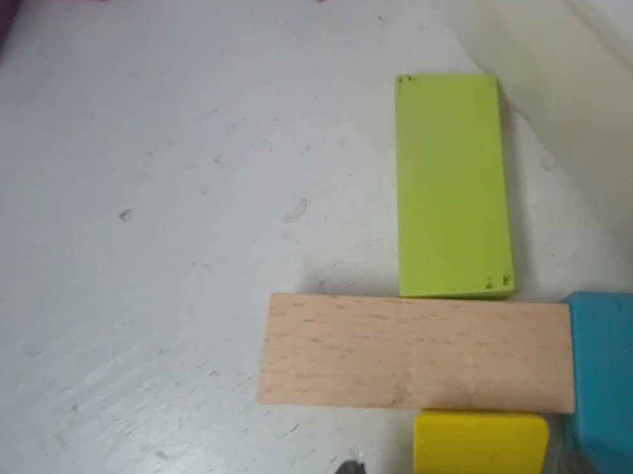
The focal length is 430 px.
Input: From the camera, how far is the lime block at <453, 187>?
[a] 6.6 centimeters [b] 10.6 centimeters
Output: b
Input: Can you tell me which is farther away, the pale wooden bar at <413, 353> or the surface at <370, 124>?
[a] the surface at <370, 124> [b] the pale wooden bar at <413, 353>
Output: a
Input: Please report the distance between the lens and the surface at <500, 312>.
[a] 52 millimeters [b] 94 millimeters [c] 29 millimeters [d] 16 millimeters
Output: b
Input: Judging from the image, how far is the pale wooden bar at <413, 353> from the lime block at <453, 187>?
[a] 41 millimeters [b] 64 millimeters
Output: a
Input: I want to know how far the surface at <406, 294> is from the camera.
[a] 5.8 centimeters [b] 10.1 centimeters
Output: b
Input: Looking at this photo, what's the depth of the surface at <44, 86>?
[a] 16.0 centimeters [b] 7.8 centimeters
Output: a
